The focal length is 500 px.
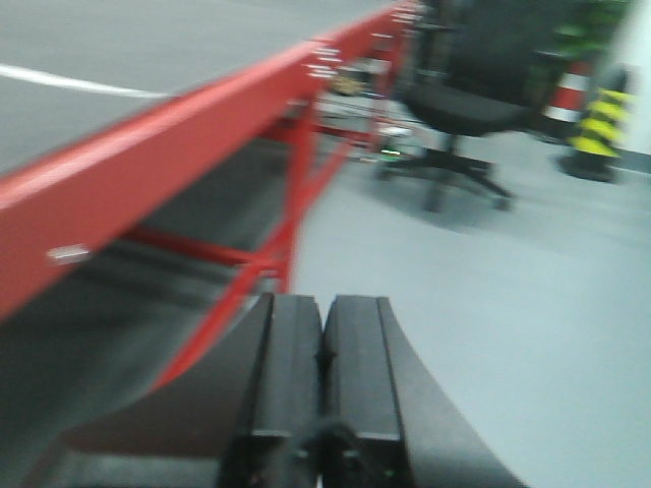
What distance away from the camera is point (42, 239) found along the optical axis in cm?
38.1

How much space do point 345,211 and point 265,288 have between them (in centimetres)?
66.7

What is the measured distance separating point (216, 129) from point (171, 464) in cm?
64.3

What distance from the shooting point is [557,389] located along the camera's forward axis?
1390 millimetres

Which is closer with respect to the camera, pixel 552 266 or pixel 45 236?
pixel 45 236

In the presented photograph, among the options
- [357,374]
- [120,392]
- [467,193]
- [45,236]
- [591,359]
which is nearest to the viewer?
[357,374]

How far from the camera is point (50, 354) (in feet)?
4.19

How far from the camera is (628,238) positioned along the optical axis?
2.22 m

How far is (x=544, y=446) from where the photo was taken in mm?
1221

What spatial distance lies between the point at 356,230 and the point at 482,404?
0.86 metres

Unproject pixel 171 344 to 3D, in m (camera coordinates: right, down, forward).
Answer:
(-0.377, 0.325, 1.336)

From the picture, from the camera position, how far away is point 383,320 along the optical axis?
0.365 feet

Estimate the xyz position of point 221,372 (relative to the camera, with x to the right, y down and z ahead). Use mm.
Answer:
(-17, 27, 91)

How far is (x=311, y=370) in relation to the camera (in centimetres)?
9.9

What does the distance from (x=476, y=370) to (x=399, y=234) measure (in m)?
0.72

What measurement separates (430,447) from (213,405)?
0.111 feet

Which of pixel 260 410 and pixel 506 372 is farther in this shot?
pixel 506 372

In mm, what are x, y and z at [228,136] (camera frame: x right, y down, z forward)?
(-125, -124, 736)

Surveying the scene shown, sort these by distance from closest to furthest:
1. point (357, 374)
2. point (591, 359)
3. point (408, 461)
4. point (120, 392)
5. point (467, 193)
point (408, 461), point (357, 374), point (120, 392), point (591, 359), point (467, 193)

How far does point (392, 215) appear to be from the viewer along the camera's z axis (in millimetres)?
2155

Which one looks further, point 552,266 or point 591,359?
point 552,266

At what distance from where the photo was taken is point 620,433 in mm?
1282

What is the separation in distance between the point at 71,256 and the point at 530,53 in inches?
88.89
